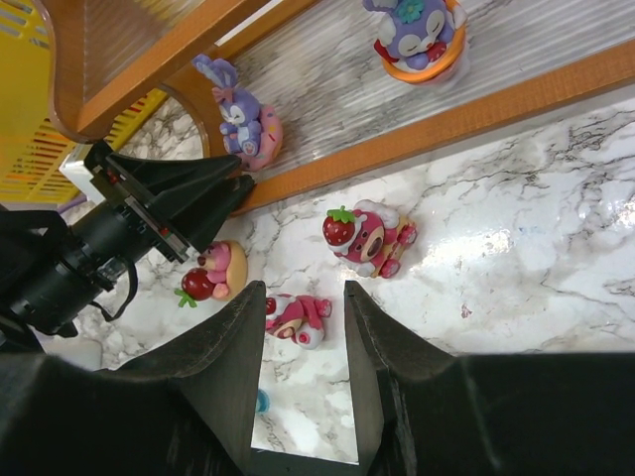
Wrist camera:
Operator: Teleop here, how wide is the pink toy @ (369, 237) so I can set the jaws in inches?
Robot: From the image, the width of the pink toy @ (369, 237) is estimated at 1.9 in.
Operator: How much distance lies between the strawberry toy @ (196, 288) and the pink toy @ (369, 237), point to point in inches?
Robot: The segment joining the strawberry toy @ (196, 288) and the pink toy @ (369, 237) has a length of 7.3 in.
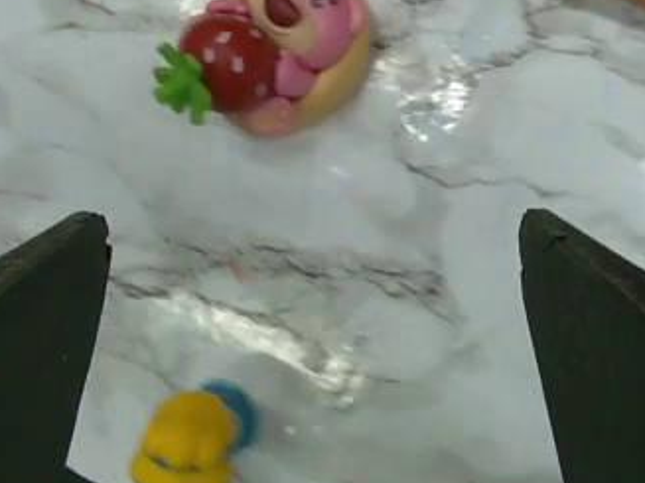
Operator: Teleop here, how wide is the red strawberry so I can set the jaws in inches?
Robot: From the image, the width of the red strawberry is estimated at 1.3 in.
